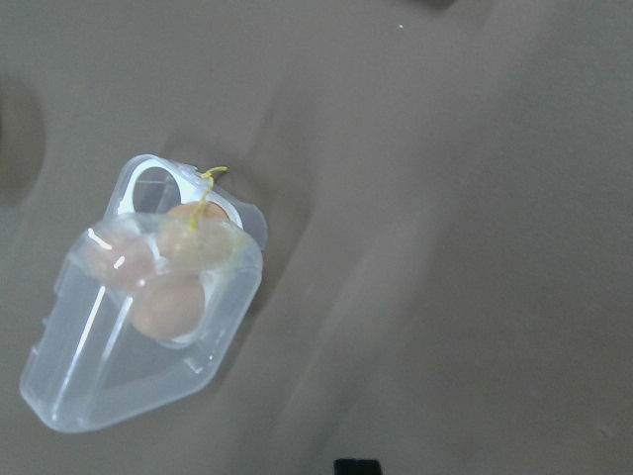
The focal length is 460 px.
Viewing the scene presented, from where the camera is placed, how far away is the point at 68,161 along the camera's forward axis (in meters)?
0.377

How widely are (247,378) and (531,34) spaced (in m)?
0.261

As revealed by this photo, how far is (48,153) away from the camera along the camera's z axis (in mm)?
388

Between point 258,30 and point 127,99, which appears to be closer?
point 258,30

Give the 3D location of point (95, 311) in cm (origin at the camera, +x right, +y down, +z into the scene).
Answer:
(-8.9, 3.0, 18.3)

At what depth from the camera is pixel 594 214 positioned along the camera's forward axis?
21.8 cm

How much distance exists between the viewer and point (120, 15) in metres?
0.348

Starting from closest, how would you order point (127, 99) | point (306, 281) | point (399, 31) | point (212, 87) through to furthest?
point (399, 31) → point (306, 281) → point (212, 87) → point (127, 99)

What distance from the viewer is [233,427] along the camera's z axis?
31.3 centimetres

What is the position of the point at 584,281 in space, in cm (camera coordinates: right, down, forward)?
(12.9, 2.2, 22.0)

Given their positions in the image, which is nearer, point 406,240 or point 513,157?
point 513,157

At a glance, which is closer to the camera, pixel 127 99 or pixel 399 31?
pixel 399 31

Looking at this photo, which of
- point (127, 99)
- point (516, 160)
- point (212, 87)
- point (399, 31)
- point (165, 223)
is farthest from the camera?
point (127, 99)

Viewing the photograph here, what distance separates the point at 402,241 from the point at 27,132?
347 mm

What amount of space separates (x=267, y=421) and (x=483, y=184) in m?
0.201

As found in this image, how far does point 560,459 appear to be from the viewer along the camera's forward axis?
227mm

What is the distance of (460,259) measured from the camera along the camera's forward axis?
0.805ft

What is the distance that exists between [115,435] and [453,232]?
0.309 metres

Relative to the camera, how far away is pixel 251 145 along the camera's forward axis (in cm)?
30.0

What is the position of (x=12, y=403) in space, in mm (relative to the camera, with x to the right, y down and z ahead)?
(-283, 155, 422)

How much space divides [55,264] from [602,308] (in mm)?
397

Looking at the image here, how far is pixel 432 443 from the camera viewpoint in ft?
0.834
